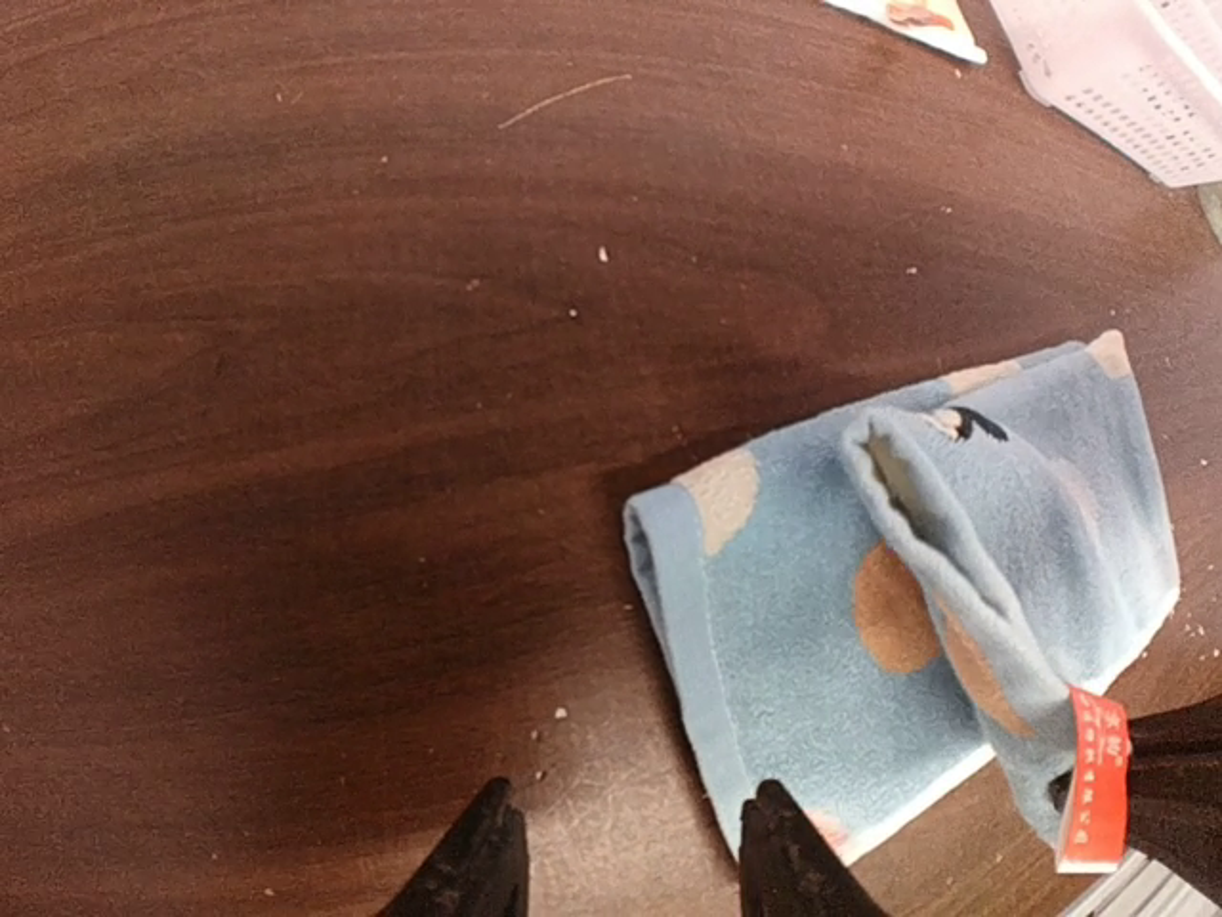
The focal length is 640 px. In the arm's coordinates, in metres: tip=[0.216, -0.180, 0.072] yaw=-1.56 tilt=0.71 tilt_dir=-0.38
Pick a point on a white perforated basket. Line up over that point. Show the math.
White perforated basket: at (1117, 77)
Spot straight below the gripper: (555, 739)
Offset right in the picture ≈ 0.278 m
Offset up in the picture ≈ 0.298 m
Picture right, in the arm's axes = (cos(yaw), sin(yaw)) = (cos(-1.56), sin(-1.56)) = (0.011, -1.000)
Picture up, in the arm's axes = (-sin(yaw), cos(yaw)) = (1.000, 0.011)
Move = offset right × picture right + offset up × picture up = 0.278 × (0.011, -1.000) + 0.298 × (1.000, 0.011) = (0.301, -0.275) m
Goal = tip + move = (0.216, -0.180) + (0.301, -0.275) = (0.517, -0.455) m
Distance to move = √(0.301² + (-0.275)²) = 0.408 m
Lined up before moving (within 0.02 m)? 0.408 ≥ 0.02, so no
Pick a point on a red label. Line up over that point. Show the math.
Red label: at (1093, 826)
Spot straight below the gripper: (555, 739)
Offset right in the picture ≈ 0.081 m
Offset up in the picture ≈ -0.014 m
Picture right, in the arm's axes = (cos(yaw), sin(yaw)) = (cos(-1.56), sin(-1.56)) = (0.011, -1.000)
Picture up, in the arm's axes = (-sin(yaw), cos(yaw)) = (1.000, 0.011)
Move = offset right × picture right + offset up × picture up = 0.081 × (0.011, -1.000) + (-0.014) × (1.000, 0.011) = (-0.013, -0.081) m
Goal = tip + move = (0.216, -0.180) + (-0.013, -0.081) = (0.203, -0.261) m
Distance to move = √((-0.013)² + (-0.081)²) = 0.082 m
Lined up before moving (within 0.02 m)? 0.082 ≥ 0.02, so no
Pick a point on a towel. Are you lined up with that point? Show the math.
Towel: at (881, 587)
Spot straight below the gripper: (555, 739)
Offset right in the picture ≈ 0.094 m
Offset up in the picture ≈ 0.038 m
Picture right, in the arm's axes = (cos(yaw), sin(yaw)) = (cos(-1.56), sin(-1.56)) = (0.011, -1.000)
Picture up, in the arm's axes = (-sin(yaw), cos(yaw)) = (1.000, 0.011)
Move = offset right × picture right + offset up × picture up = 0.094 × (0.011, -1.000) + 0.038 × (1.000, 0.011) = (0.039, -0.094) m
Goal = tip + move = (0.216, -0.180) + (0.039, -0.094) = (0.255, -0.274) m
Distance to move = √(0.039² + (-0.094)²) = 0.102 m
Lined up (within 0.02 m)? 0.102 ≥ 0.02, so no
